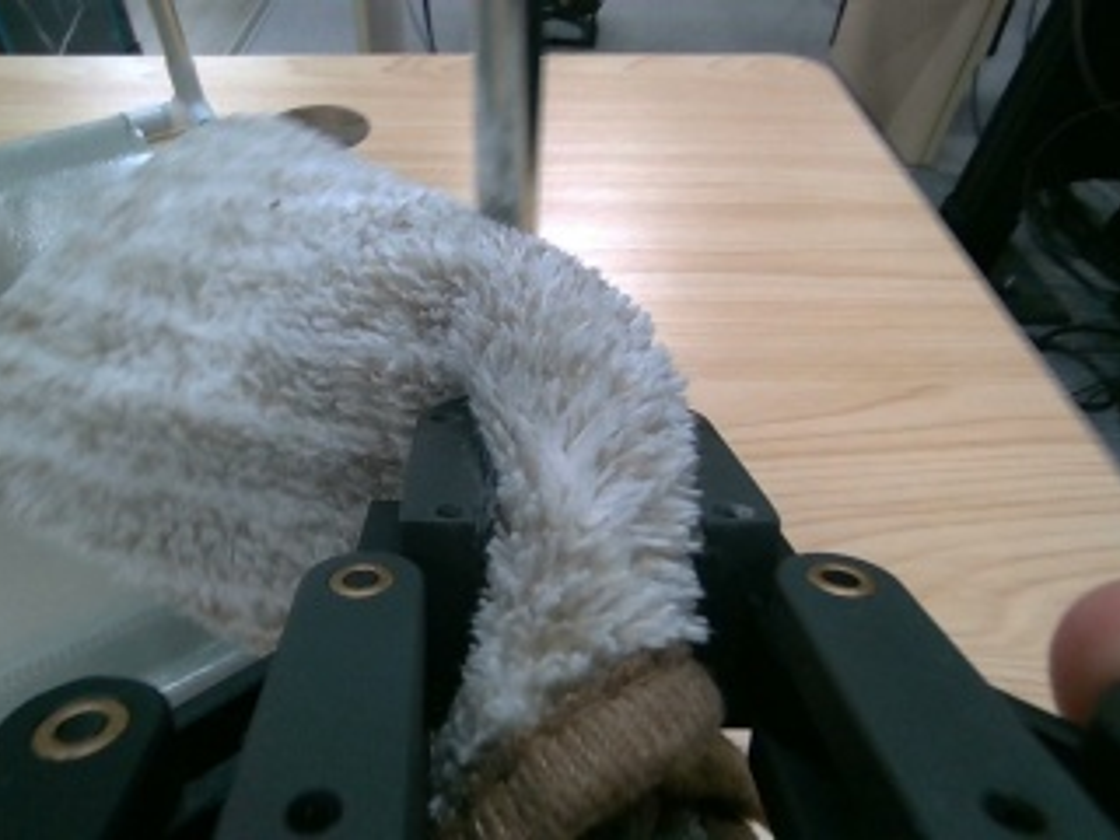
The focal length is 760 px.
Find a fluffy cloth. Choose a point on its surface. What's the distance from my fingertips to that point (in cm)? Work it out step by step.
Where the fingertips would meet: at (555, 463), depth ≈ 11.2 cm
Fluffy cloth: at (267, 295), depth ≈ 12.4 cm
Forward = object depth − fingertip depth = 12.4 − 11.2 = 1.2 cm
Right of the fingertips ≈ -4.6 cm
Down from the fingertips ≈ -2.7 cm
Distance = √(forward² + right² + down²) = √(1.2² + (-4.6)² + (-2.7)²) = 5.5 cm
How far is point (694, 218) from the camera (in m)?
0.29
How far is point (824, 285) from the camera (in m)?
0.26
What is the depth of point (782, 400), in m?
0.22
